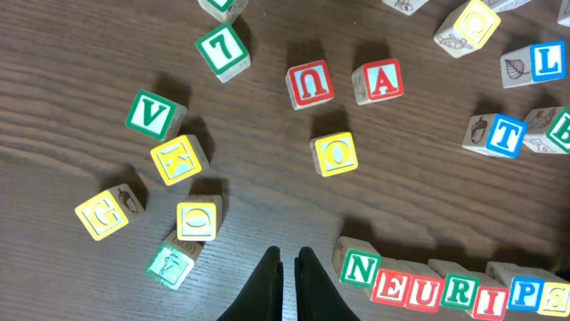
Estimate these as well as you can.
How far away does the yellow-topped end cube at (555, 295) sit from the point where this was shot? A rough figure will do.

It's roughly 25cm from the lens.

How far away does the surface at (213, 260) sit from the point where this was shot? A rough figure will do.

It's roughly 26cm from the lens.

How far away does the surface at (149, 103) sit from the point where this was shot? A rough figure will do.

It's roughly 21cm from the lens.

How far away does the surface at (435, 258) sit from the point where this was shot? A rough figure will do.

It's roughly 27cm from the lens.

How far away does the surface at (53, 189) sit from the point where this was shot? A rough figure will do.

It's roughly 24cm from the lens.

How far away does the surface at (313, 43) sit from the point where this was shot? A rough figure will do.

It's roughly 25cm from the lens.

